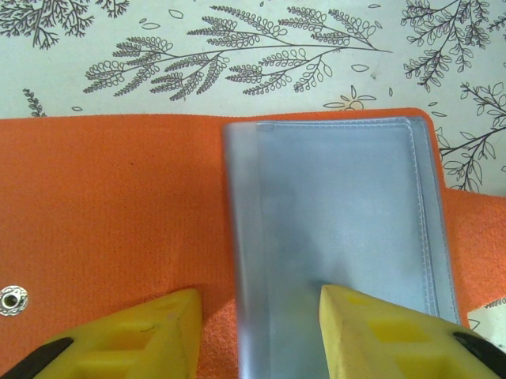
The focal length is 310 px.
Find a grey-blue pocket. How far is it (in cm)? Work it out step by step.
Pixel: (340, 205)
Opposite edges: (235, 253), (446, 239)
Span in the image = √((446 − 235)² + (253 − 239)²) = 211 px
True span ≈ 7.0 cm
Distance from the camera = focal length × true span / span in the image = 310 × 7.0 / 211 = 10.3 cm
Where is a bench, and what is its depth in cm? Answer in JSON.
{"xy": [237, 47], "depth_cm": 11.2}
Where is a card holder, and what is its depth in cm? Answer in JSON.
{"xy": [118, 213], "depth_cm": 9.5}
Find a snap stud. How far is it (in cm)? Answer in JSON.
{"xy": [12, 299], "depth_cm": 9.1}
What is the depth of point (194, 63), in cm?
11.0
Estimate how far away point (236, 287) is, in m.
0.095
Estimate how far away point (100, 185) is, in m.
0.096
